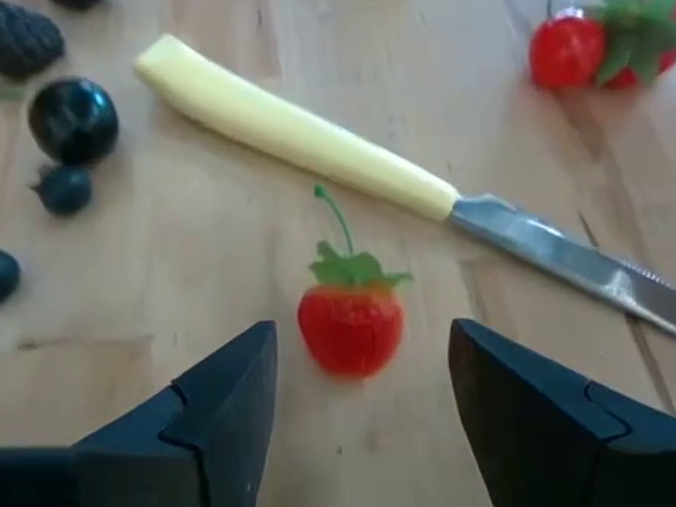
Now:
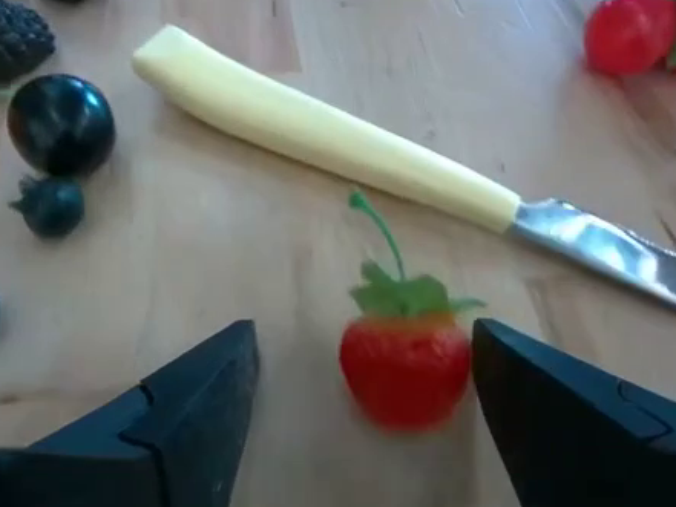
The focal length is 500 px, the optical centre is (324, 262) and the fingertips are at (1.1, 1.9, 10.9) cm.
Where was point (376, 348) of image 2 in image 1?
[326, 310]
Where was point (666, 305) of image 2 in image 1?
[575, 286]
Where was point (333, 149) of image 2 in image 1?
[303, 147]
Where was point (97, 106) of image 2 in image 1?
[103, 106]
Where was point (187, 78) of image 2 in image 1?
[181, 84]
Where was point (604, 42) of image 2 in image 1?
[544, 59]
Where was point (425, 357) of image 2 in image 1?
[363, 317]
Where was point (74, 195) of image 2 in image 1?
[83, 181]
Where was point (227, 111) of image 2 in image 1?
[214, 112]
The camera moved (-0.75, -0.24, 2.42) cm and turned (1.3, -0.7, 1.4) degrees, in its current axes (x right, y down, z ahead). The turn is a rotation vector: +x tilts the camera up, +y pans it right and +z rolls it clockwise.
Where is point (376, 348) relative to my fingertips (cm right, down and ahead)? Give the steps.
In image 1: (326, 310)
Lens distortion: small
Corrected for the turn = (326, 310) rotated by (-1.3, 0.7, -1.4) degrees = (333, 321)
Parallax in x = 333 − 376 = -43 px
Pixels from centre = 333 − 324 = 9 px
Depth = (focal length × move right − pixels from centre × move ahead) ÷ parallax = (500 × (-0.75) − 9 × 2.42) ÷ (-43) = (-375 − 21.78) ÷ (-43) = -396.78 ÷ (-43) = 9.2 cm
Right of the camera = (x − centre x) × depth ÷ focal length = (376 − 324) × 9.2 ÷ 500 = 1.0 cm
Down from the camera = (y − centre y) × depth ÷ focal length = (348 − 262) × 9.2 ÷ 500 = 1.6 cm
Offset = (right, down, depth) − fingertips = (1.0, 1.6, 9.2) − (1.1, 1.9, 10.9) = (-0.1, -0.3, -1.7) cm
Between the fingers? yes
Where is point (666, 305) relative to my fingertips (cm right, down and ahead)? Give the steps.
In image 1: (575, 286)
Lens distortion: small
Corrected for the turn = (575, 286) rotated by (-1.3, 0.7, -1.4) degrees = (584, 291)
Parallax in x = 584 − 666 = -82 px
Pixels from centre = 584 − 324 = 260 px
Depth = (focal length × move right − pixels from centre × move ahead) ÷ parallax = (500 × (-0.75) − 260 × 2.42) ÷ (-82) = (-375 − 629.2) ÷ (-82) = -1004.2 ÷ (-82) = 12.2 cm
Right of the camera ≈ 8.5 cm
Down from the camera ≈ 1.1 cm
Offset = (right, down, depth) − fingertips = (8.5, 1.1, 12.2) − (1.1, 1.9, 10.9) = (7.4, -0.8, 1.3) cm
Between the fingers? no
